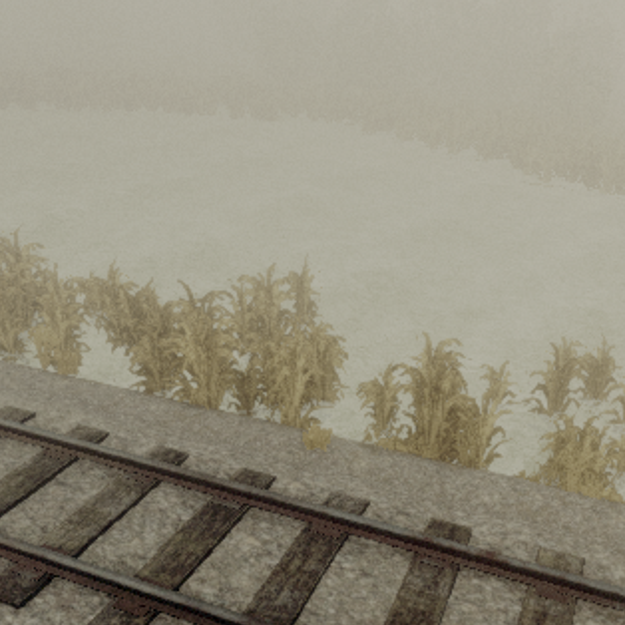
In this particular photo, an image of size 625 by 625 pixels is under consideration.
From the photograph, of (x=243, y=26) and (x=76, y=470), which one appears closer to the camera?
(x=76, y=470)

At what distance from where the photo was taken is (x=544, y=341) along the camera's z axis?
12.9 m

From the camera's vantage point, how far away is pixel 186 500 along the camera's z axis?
7.50m

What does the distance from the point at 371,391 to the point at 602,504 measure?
154 inches

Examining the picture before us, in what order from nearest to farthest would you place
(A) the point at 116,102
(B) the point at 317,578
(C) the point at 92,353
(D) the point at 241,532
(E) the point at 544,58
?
1. (B) the point at 317,578
2. (D) the point at 241,532
3. (C) the point at 92,353
4. (E) the point at 544,58
5. (A) the point at 116,102

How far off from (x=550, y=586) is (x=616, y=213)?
18.2 m

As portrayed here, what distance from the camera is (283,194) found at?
80.9ft

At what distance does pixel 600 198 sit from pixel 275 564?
20700 millimetres

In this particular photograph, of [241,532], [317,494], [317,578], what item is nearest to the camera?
[317,578]

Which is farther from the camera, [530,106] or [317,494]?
[530,106]

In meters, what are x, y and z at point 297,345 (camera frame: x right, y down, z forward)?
(-0.14, 0.49, 9.31)

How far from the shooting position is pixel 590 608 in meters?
5.52

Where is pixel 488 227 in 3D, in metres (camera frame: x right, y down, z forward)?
(5.71, -2.69, 19.98)

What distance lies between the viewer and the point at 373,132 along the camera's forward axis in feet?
108

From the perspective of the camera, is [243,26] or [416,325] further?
[243,26]

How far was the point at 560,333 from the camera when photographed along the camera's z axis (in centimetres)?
1318

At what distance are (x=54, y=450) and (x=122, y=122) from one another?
106 ft

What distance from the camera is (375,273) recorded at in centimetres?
1687

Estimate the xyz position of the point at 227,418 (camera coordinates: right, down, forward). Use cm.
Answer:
(-113, 155, 941)

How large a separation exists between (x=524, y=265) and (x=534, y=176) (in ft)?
31.8

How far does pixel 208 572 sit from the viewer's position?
646 cm
